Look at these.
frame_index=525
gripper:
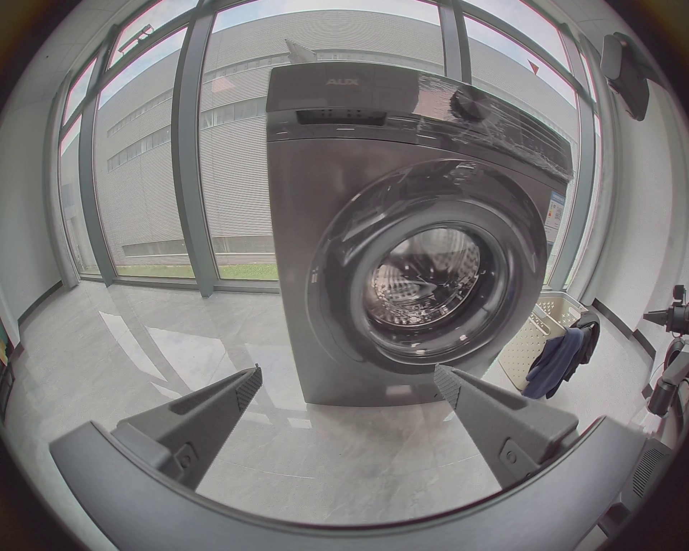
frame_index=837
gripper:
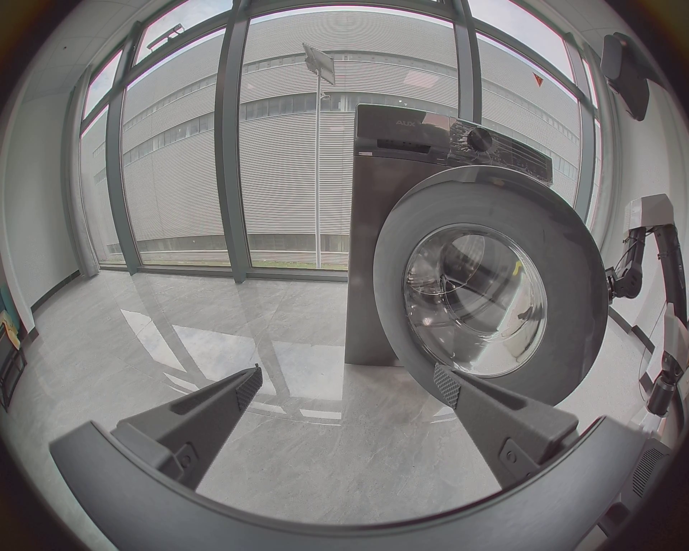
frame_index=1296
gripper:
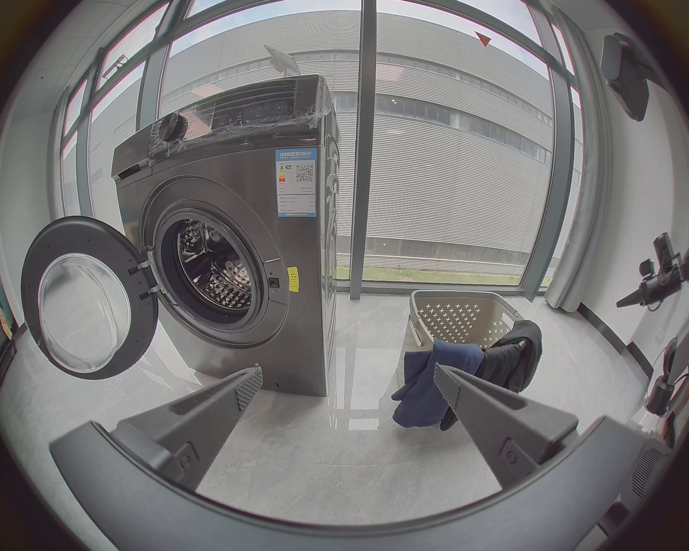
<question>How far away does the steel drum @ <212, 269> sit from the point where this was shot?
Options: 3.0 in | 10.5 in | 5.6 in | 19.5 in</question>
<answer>19.5 in</answer>
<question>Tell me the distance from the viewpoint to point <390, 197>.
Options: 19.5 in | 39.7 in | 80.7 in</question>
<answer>39.7 in</answer>
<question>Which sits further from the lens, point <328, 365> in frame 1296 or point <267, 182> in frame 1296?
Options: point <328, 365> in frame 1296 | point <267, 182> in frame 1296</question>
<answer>point <328, 365> in frame 1296</answer>
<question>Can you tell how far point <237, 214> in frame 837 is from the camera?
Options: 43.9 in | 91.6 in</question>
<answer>43.9 in</answer>
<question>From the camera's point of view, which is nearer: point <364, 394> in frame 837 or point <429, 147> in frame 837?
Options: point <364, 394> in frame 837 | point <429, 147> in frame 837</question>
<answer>point <429, 147> in frame 837</answer>
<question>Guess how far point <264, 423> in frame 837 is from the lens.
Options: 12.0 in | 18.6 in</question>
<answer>18.6 in</answer>
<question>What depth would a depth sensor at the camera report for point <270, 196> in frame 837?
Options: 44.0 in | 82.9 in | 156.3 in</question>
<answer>44.0 in</answer>
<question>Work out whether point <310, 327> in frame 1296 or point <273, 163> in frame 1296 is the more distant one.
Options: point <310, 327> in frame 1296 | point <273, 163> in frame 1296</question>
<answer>point <310, 327> in frame 1296</answer>
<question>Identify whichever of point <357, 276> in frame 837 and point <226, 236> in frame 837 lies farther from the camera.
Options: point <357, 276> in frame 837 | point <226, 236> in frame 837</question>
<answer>point <226, 236> in frame 837</answer>
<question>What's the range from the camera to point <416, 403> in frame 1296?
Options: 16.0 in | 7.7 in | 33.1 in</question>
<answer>16.0 in</answer>
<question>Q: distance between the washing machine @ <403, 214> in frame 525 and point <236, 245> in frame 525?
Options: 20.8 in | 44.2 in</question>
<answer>44.2 in</answer>
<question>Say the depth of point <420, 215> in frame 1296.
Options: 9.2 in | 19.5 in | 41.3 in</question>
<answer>41.3 in</answer>
